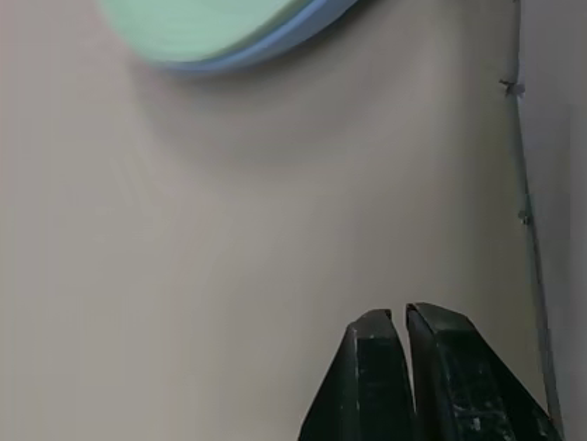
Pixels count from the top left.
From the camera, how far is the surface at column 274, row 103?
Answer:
Somewhere near 177 mm.
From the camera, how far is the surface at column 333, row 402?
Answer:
Somewhere near 70 mm.
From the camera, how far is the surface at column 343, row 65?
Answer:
Somewhere near 159 mm.
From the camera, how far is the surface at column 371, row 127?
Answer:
Somewhere near 150 mm.
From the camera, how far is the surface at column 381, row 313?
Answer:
Somewhere near 93 mm.
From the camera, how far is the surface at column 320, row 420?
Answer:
Somewhere near 68 mm.
